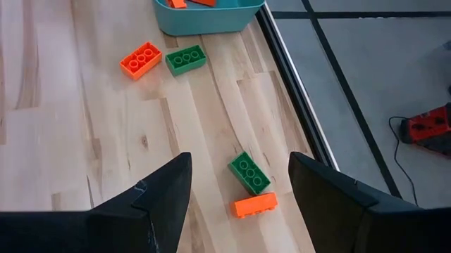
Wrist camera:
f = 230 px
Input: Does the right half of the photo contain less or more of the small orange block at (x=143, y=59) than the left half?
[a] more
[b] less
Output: [b] less
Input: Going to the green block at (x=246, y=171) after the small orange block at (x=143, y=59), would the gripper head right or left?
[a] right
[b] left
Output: [a] right
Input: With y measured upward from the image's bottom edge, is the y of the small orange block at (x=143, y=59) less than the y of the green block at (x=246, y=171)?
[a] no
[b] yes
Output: [a] no
